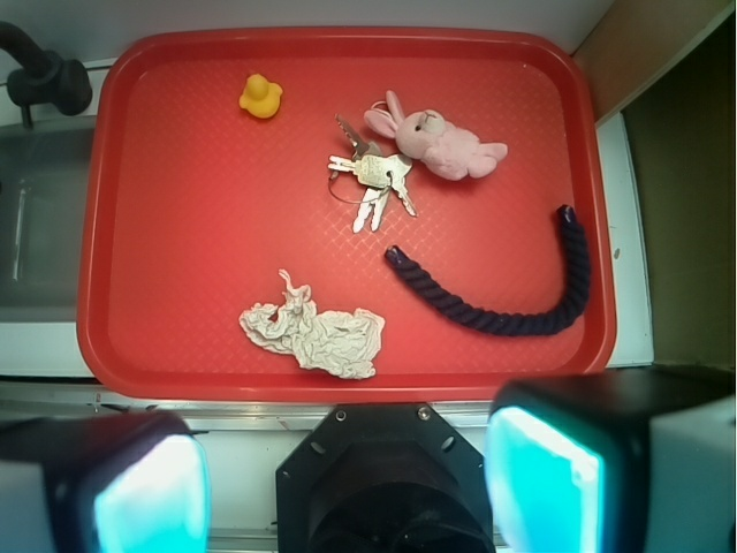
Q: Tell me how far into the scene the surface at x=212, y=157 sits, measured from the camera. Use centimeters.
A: Approximately 30.7 cm
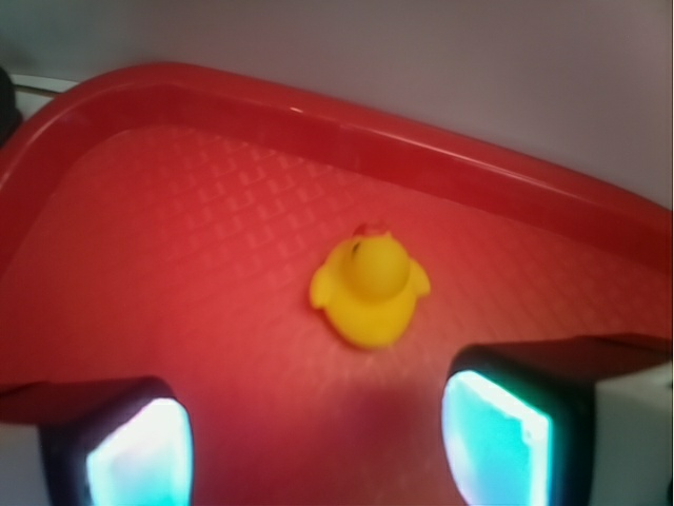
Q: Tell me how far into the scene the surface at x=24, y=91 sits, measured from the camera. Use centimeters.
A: Approximately 14.7 cm
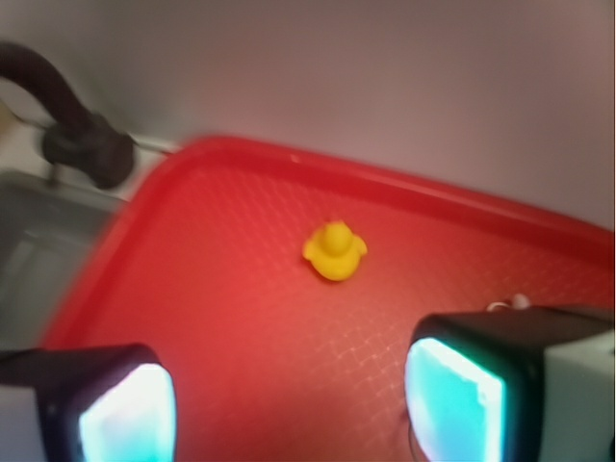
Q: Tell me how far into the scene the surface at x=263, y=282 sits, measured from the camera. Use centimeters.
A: Approximately 19.0 cm
